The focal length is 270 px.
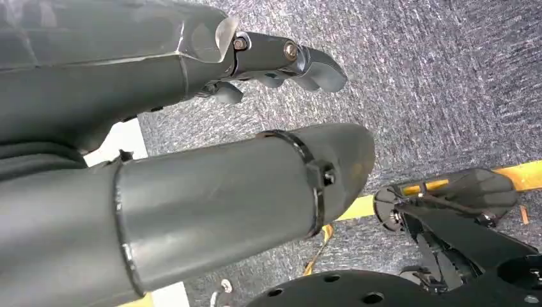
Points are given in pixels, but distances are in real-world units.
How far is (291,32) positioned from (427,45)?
296mm

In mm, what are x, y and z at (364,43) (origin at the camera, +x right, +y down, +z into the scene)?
(181, -227, 553)

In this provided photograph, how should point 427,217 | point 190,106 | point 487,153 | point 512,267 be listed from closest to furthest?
point 512,267 < point 427,217 < point 487,153 < point 190,106

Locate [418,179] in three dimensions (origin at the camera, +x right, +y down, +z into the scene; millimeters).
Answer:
(276, 47, 527)

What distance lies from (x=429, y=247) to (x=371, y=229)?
30.3 cm

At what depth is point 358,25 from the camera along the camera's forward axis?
554 millimetres

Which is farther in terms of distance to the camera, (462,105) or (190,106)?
(190,106)

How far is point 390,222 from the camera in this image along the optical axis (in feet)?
1.803

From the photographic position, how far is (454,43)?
0.466 m

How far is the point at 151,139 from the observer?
1027 millimetres

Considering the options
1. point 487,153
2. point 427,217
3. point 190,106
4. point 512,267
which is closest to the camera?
point 512,267

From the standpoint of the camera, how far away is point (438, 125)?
497mm

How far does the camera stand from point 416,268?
0.553 metres

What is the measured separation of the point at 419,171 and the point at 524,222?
172 millimetres

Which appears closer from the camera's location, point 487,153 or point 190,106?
point 487,153

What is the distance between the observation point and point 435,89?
1.611 ft

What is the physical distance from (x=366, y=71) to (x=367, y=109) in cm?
7.7

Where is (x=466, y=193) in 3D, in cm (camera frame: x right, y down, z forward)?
(33.3, 6.7, 47.4)

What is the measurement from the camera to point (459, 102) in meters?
0.472

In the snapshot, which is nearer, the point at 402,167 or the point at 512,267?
the point at 512,267

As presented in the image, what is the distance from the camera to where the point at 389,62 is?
530 mm

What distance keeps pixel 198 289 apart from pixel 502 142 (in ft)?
3.191

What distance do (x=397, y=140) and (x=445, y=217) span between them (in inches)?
9.48
